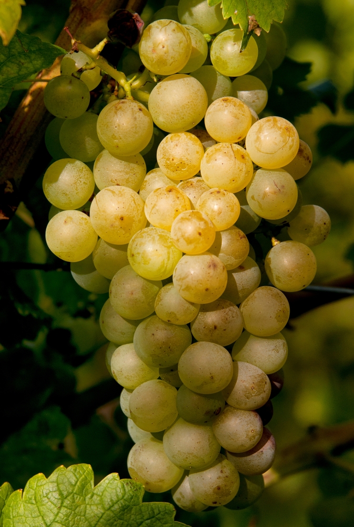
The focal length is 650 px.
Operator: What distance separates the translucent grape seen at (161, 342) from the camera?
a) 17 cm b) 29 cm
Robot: a)
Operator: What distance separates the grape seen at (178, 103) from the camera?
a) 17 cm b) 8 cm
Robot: a)
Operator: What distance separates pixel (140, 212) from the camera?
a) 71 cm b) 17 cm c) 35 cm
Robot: b)
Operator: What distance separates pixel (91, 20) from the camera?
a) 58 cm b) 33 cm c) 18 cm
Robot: c)
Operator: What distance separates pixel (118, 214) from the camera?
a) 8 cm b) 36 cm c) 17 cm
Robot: c)
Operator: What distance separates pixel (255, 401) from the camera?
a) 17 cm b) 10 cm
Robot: a)
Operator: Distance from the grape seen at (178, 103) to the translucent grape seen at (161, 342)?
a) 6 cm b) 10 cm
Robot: a)
